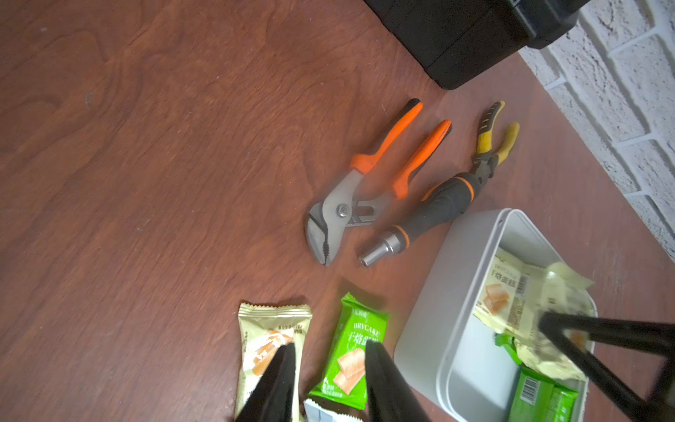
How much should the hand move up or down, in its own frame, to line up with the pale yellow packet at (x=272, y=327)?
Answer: down 55 mm
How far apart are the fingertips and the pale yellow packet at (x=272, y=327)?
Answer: 89 mm
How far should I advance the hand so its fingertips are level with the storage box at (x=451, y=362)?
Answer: 49 mm
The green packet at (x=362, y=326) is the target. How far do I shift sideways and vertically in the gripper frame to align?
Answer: right 24 mm and down 76 mm
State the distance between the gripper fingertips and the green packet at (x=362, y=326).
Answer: 108 mm
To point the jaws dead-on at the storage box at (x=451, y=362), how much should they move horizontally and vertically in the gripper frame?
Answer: right 89 mm and down 85 mm
